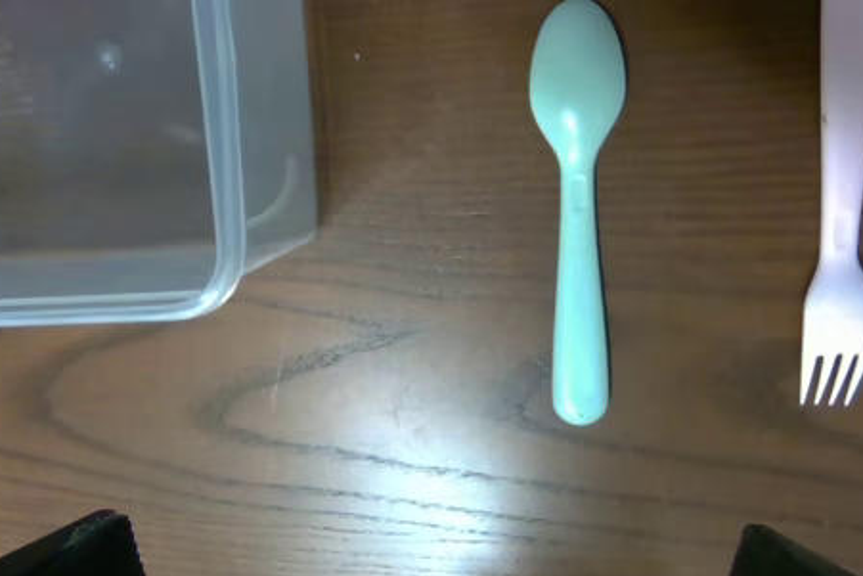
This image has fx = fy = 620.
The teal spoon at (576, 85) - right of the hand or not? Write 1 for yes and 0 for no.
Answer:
1
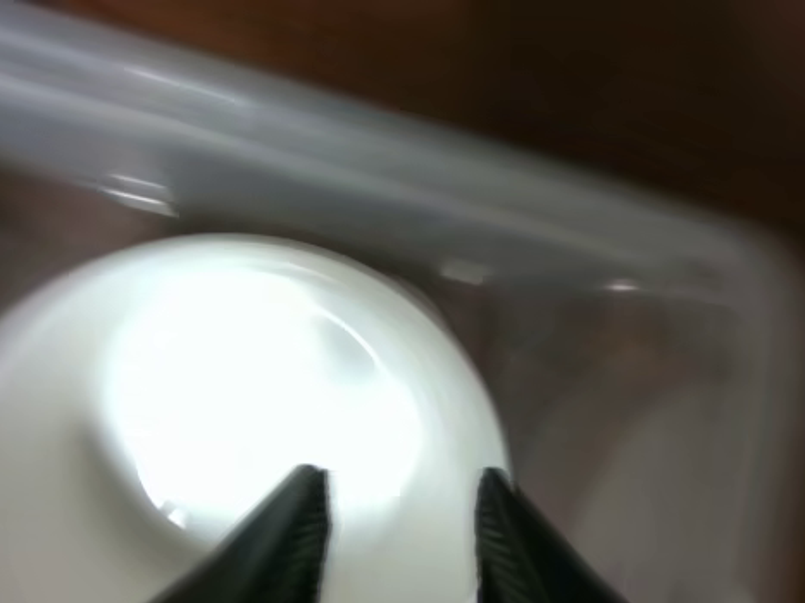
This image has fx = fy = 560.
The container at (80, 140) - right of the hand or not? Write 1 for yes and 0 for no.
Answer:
0
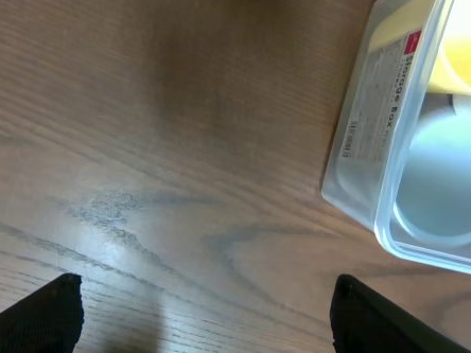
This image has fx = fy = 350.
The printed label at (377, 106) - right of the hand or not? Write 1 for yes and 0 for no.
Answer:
1
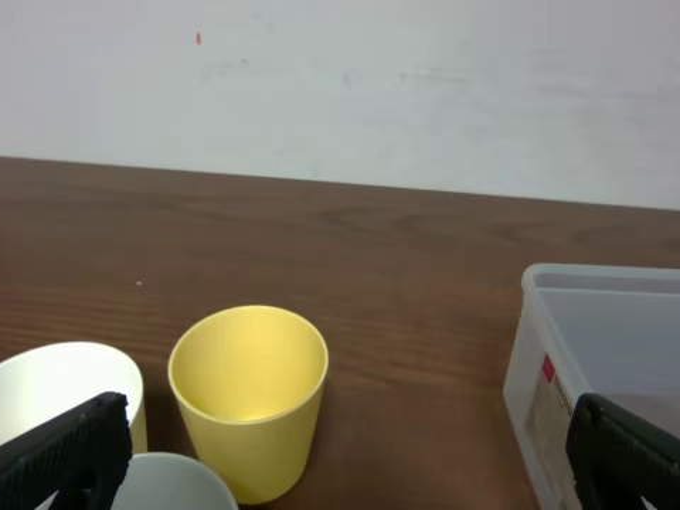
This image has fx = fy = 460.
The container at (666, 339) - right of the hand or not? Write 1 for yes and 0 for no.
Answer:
1
